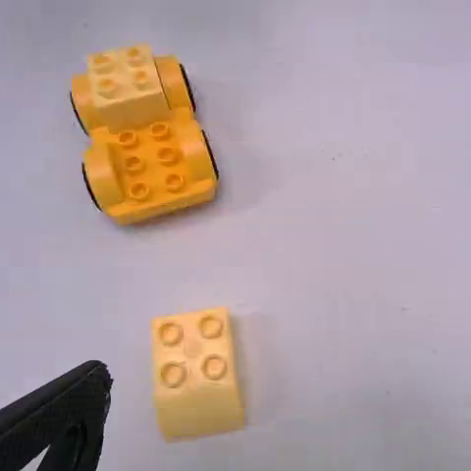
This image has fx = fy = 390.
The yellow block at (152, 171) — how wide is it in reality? 2.2 inches
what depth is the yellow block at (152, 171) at 7.4 inches
